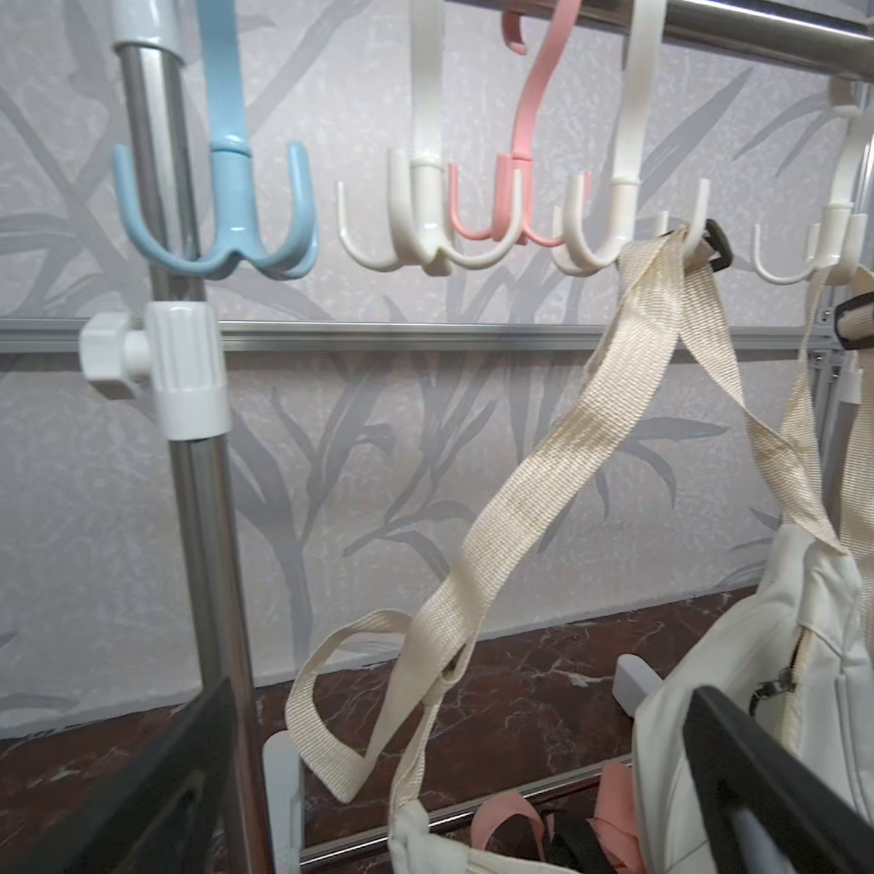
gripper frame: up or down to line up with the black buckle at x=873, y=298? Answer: up
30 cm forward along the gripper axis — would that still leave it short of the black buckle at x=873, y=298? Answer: no
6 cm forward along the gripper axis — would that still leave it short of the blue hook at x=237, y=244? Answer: yes
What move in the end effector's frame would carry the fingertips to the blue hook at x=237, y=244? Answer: 8.5 cm to the left; 6.4 cm up; 13.6 cm forward
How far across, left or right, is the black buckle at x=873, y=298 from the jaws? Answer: 22.7 cm to the right
